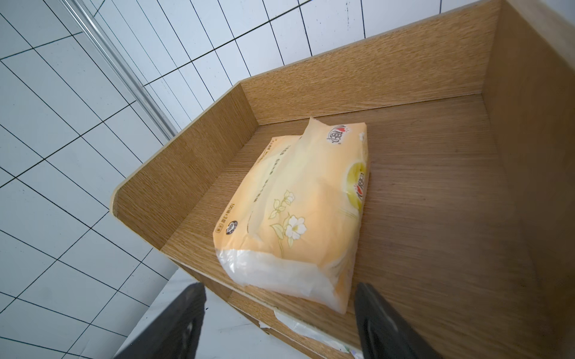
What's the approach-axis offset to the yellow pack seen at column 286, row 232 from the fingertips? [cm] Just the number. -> 3
